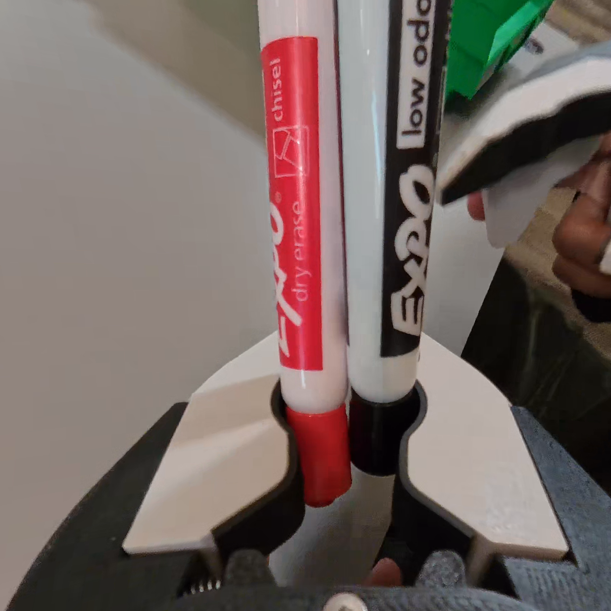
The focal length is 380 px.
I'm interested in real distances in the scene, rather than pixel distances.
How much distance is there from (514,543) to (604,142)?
0.567 ft

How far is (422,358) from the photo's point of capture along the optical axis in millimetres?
105

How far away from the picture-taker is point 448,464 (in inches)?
2.74

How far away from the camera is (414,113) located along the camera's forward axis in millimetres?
64

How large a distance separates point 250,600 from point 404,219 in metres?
0.064

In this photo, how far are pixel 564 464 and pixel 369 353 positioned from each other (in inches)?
1.78

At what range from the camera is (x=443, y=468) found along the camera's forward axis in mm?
69

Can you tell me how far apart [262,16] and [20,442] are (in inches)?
6.62

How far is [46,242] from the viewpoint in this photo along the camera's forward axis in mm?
210

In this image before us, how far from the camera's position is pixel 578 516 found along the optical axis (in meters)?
0.057

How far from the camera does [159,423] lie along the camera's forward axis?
0.288 ft

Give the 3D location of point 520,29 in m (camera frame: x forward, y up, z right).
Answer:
(0.325, 0.219, 0.178)

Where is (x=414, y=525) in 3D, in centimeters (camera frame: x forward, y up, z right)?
(6.4, -4.2, 2.1)

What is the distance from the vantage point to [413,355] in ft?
0.266

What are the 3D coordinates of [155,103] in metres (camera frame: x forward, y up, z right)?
(0.279, 0.123, -0.090)

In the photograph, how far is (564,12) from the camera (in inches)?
100.79
